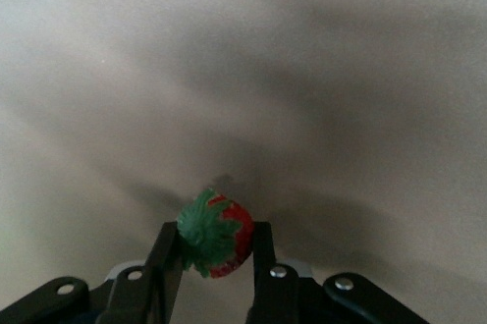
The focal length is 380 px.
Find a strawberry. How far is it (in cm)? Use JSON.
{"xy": [219, 238], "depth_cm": 14.5}
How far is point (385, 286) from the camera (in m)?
0.14
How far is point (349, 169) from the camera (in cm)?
14.7
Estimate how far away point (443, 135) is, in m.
0.13
